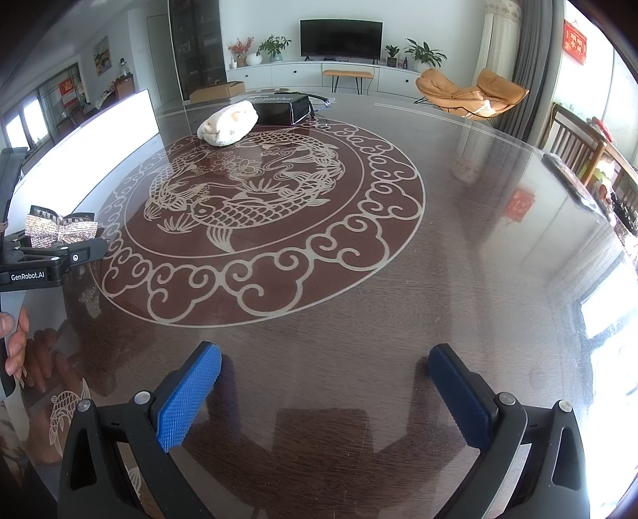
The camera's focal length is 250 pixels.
How far away does the point at <141, 188> sit from the point where this was shot?
21.1 cm.
I need to know which of the point at <302, 290> and the point at <355, 469> is farther from the camera.
The point at <302, 290>.
So which is further, the point at <176, 400> or the point at <479, 267>?
The point at <479, 267>.
Would you say the point at <528, 250> sits under 9 cm away from the camera? (Y/N)
N.
Tell me how far into the scene the point at <471, 284> sits, measured from the camera.
13.7 cm.
